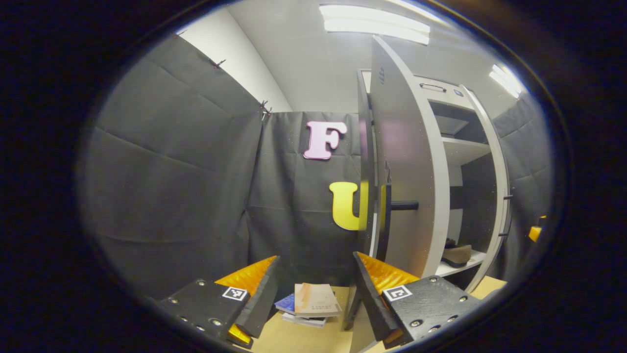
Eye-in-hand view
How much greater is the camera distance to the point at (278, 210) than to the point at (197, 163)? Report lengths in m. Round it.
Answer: 0.37
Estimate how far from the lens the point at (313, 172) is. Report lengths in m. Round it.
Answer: 1.06
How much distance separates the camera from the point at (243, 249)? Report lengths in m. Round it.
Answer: 0.83
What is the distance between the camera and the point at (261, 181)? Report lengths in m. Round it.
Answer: 1.05
